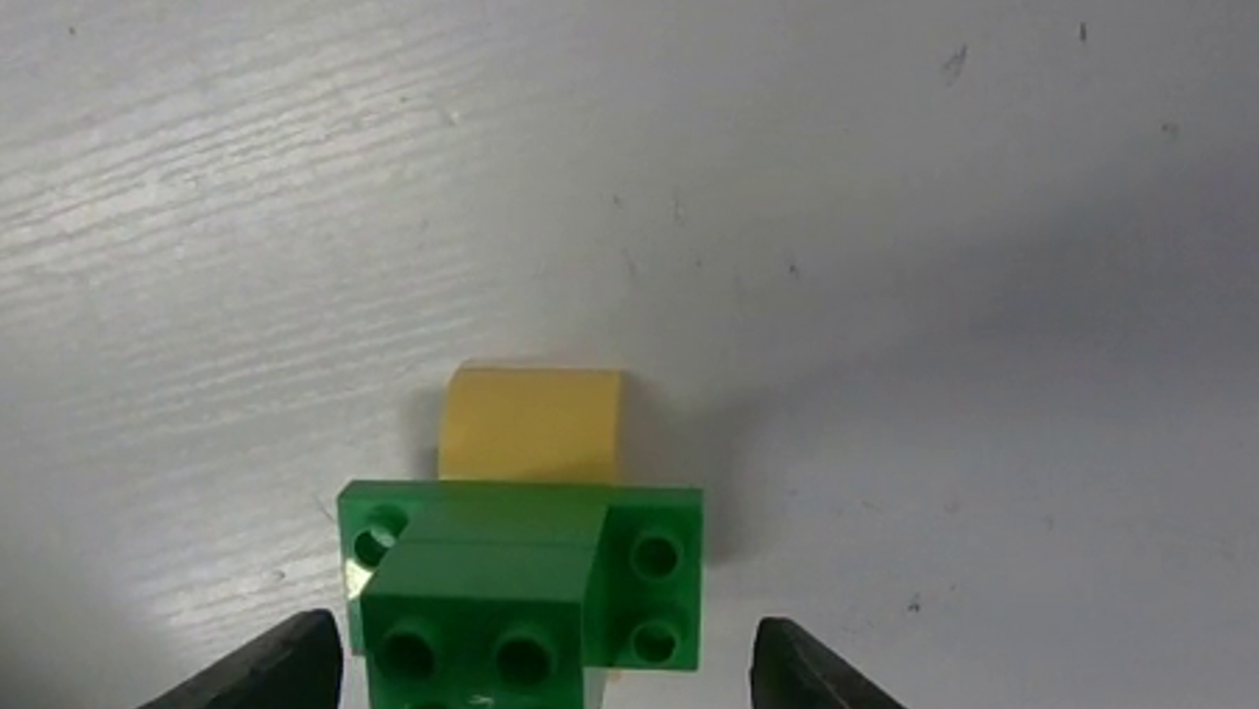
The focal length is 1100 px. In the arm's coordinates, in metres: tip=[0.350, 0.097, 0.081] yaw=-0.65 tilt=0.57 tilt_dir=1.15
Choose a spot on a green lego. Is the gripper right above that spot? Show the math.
Green lego: at (517, 640)
Spot straight below the gripper: (547, 629)
Offset right in the picture ≈ -0.005 m
Offset up in the picture ≈ -0.002 m
Picture right, in the arm's axes = (cos(yaw), sin(yaw)) = (cos(-0.65), sin(-0.65)) = (0.796, -0.605)
Picture up, in the arm's axes = (-sin(yaw), cos(yaw)) = (0.605, 0.796)
Move = offset right · picture right + offset up · picture up = -0.005 · (0.796, -0.605) + (-0.002) · (0.605, 0.796) = (-0.005, 0.001) m
New position = tip + move = (0.350, 0.097) + (-0.005, 0.001) = (0.345, 0.098) m
Distance to move = √((-0.005)² + 0.001²) = 0.005 m
Lined up (within 0.02 m)? 0.005 < 0.02, so yes
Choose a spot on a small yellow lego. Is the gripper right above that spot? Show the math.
Small yellow lego: at (537, 425)
Spot straight below the gripper: (547, 629)
Offset right in the picture ≈ -0.011 m
Offset up in the picture ≈ 0.015 m
Picture right, in the arm's axes = (cos(yaw), sin(yaw)) = (cos(-0.65), sin(-0.65)) = (0.796, -0.605)
Picture up, in the arm's axes = (-sin(yaw), cos(yaw)) = (0.605, 0.796)
Move = offset right · picture right + offset up · picture up = -0.011 · (0.796, -0.605) + 0.015 · (0.605, 0.796) = (0.000, 0.019) m
New position = tip + move = (0.350, 0.097) + (0.000, 0.019) = (0.350, 0.116) m
Distance to move = √(0.000² + 0.019²) = 0.019 m
Lined up (within 0.02 m)? 0.019 < 0.02, so yes
